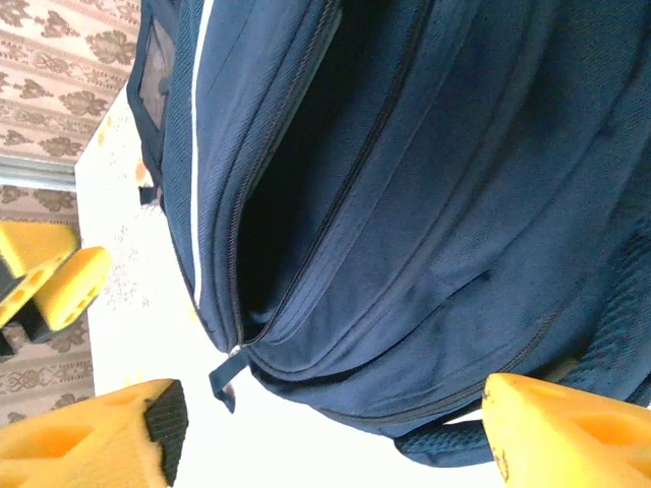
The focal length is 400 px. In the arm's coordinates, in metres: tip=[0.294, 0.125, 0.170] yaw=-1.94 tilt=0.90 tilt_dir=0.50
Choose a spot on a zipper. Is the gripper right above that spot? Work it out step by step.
Zipper: pixel (434, 407)
Where the gripper would land: (484, 346)
Gap right in the image: about -0.024 m
Gap up in the image: about -0.029 m
Image right, in the arm's axes = (cos(yaw), sin(yaw)) = (cos(-1.94), sin(-1.94)) = (-0.361, -0.933)
Image up, in the arm's axes = (-sin(yaw), cos(yaw)) = (0.933, -0.361)
Move = gap right * image right + gap up * image up = -0.024 * (-0.361, -0.933) + (-0.029) * (0.933, -0.361) = (-0.018, 0.033) m
Goal = tip + move = (0.294, 0.125) + (-0.018, 0.033) = (0.276, 0.158) m
Length of the move = sqrt((-0.018)^2 + 0.033^2) = 0.038 m
Lined up (within 0.02 m)? 0.038 >= 0.02, so no
